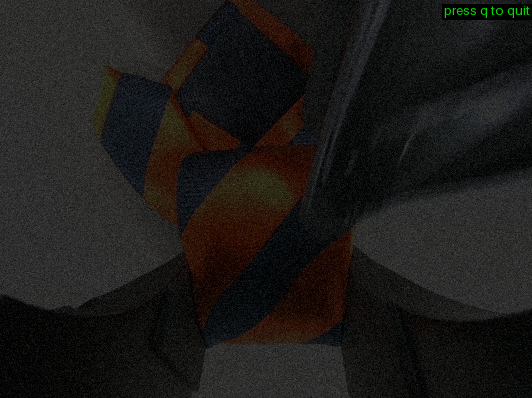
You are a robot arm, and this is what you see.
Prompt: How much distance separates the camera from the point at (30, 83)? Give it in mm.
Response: 136 mm

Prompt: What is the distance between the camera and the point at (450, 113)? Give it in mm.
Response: 71 mm

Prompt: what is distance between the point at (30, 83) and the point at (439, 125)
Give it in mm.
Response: 159 mm

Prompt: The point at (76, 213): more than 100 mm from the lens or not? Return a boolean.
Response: True

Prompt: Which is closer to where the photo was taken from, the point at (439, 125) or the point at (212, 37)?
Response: The point at (439, 125)

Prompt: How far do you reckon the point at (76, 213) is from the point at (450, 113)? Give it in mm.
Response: 156 mm

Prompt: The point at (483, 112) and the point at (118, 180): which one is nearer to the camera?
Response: The point at (483, 112)

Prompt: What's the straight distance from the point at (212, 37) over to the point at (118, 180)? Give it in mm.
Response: 76 mm

